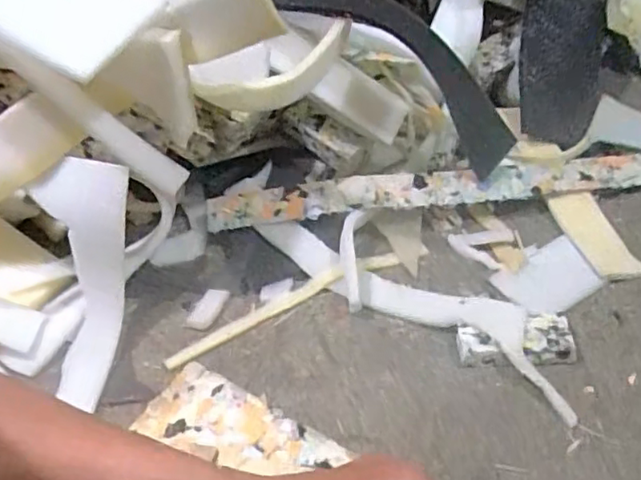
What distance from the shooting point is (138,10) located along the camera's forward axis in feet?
1.778

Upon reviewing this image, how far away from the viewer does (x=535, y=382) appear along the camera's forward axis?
53.2 cm

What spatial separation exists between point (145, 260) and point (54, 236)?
0.412ft

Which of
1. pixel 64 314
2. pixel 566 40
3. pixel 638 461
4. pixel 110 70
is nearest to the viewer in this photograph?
pixel 638 461

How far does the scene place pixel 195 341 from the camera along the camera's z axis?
60.5 centimetres

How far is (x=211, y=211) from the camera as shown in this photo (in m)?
0.688

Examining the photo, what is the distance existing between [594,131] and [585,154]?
0.124 ft

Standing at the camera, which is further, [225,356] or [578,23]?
[578,23]

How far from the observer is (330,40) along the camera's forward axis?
602 mm

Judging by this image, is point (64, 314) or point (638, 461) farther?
point (64, 314)

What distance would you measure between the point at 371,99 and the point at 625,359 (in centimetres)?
35.2

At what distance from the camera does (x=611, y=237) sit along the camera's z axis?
0.651m

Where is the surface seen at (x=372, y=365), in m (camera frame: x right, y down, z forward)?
(0.048, 0.116, 0.567)

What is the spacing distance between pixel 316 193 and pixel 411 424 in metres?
0.270

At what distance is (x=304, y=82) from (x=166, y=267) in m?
0.248

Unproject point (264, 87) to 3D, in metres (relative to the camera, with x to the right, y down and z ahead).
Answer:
(-0.052, -0.143, 0.580)

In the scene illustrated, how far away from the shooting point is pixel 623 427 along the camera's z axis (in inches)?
19.70

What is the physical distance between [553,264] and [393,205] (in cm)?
17.8

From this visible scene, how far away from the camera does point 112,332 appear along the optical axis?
61.5 cm

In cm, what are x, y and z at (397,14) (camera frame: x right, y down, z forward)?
(7.6, -22.2, 60.1)

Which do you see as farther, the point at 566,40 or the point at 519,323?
the point at 566,40

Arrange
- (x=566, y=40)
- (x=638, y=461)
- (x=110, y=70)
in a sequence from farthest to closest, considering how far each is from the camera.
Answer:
(x=566, y=40) > (x=110, y=70) > (x=638, y=461)

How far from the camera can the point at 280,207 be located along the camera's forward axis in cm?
67.2
